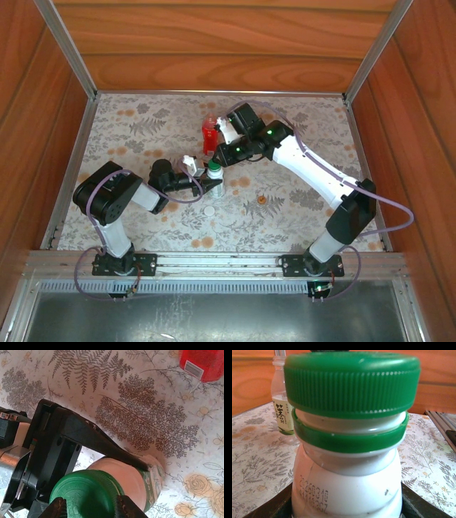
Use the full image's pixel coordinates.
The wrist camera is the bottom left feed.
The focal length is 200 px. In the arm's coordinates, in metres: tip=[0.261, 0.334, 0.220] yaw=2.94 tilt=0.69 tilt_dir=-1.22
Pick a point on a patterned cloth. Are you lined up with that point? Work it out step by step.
Patterned cloth: at (127, 382)
Spot straight below the gripper: (95, 503)
Offset right in the image ≈ -0.024 m (measured in the arm's xy plane; from this camera angle, the point appears right of the landing spot)
Offset up in the image ≈ 0.141 m
Image right, in the arm's axes = (cos(yaw), sin(yaw)) = (cos(2.94), sin(2.94)) = (-0.980, 0.200)
Image up, in the arm's axes = (-sin(yaw), cos(yaw)) = (-0.200, -0.980)
Move = offset right · image right + offset up · image up = -0.024 · (-0.980, 0.200) + 0.141 · (-0.200, -0.980) = (-0.005, -0.143) m
Goal = tip + move = (0.261, 0.334) + (-0.005, -0.143) = (0.256, 0.191) m
Length of the move = √((-0.005)² + (-0.143)²) = 0.143 m
Lined up (within 0.02 m)? 0.143 ≥ 0.02, so no
